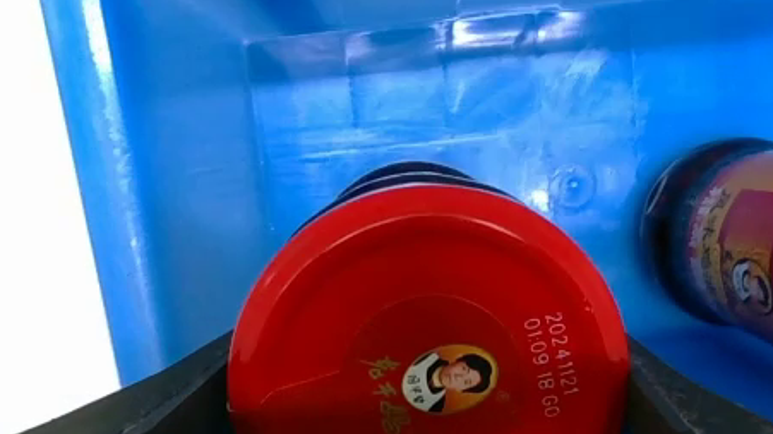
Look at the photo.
The lateral offset of the blue bin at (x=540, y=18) from the gripper fingertips is 1.3 inches to the right.
The blue bin lies ahead of the gripper tips, along the gripper axis, by 5.3 inches.
